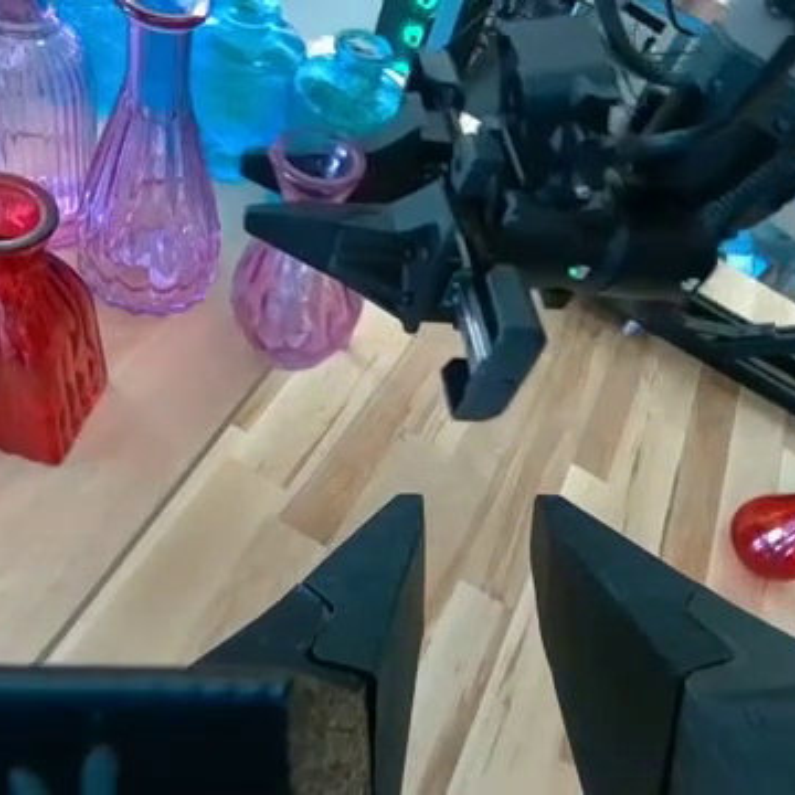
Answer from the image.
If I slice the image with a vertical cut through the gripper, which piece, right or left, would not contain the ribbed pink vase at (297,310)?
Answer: Right
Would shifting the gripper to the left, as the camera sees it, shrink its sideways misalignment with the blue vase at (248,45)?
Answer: Yes
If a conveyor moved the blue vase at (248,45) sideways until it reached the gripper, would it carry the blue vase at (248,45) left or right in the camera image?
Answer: Right
